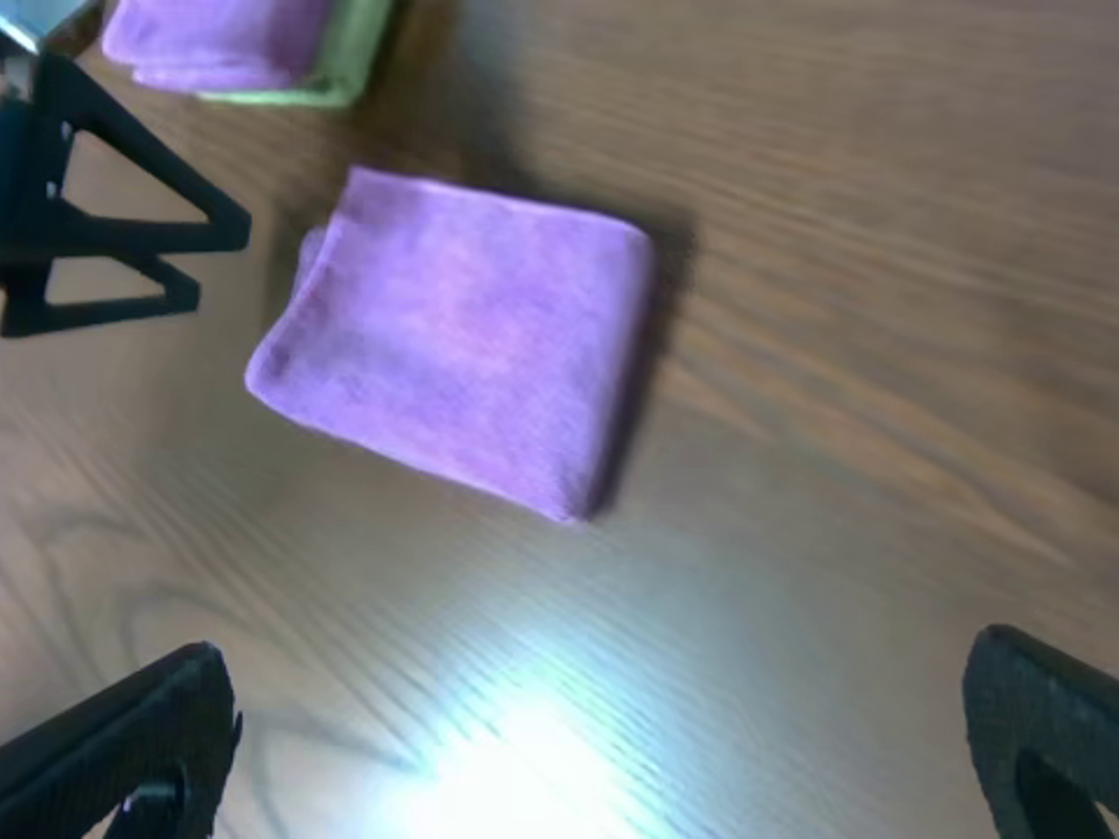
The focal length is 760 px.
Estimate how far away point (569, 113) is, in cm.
35.7
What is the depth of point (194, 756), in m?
0.089
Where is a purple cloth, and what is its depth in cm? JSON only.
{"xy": [444, 350], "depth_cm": 30.1}
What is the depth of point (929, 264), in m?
0.275
